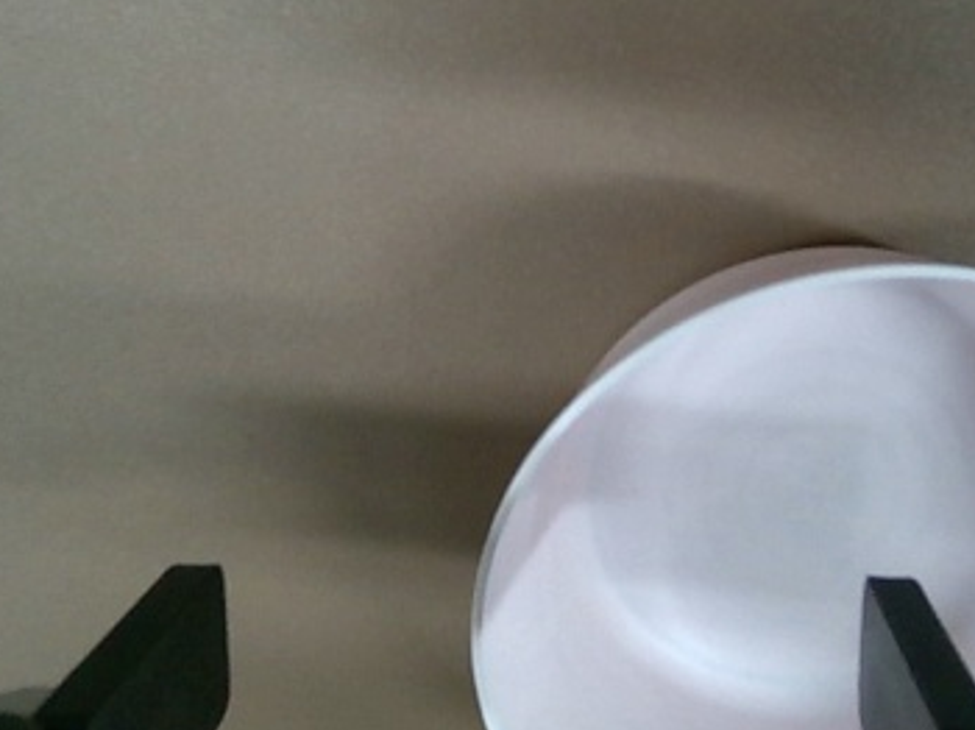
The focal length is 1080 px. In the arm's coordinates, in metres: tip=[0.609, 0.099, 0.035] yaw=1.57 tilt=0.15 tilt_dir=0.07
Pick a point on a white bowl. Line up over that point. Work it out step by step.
White bowl: at (823, 419)
Spot straight below the gripper: (552, 553)
Gap right in the image ≈ 0.049 m
Gap up in the image ≈ 0.019 m
Image right, in the arm's axes = (cos(yaw), sin(yaw)) = (cos(1.57), sin(1.57)) = (0.001, 1.000)
Image up, in the arm's axes = (-sin(yaw), cos(yaw)) = (-1.000, 0.001)
Move = gap right · image right + gap up · image up = 0.049 · (0.001, 1.000) + 0.019 · (-1.000, 0.001) = (-0.019, 0.049) m
Target = tip + move = (0.609, 0.099) + (-0.019, 0.049) = (0.590, 0.148) m
Length of the move = √((-0.019)² + 0.049²) = 0.053 m
Lined up before moving (within 0.02 m)? 0.053 ≥ 0.02, so no
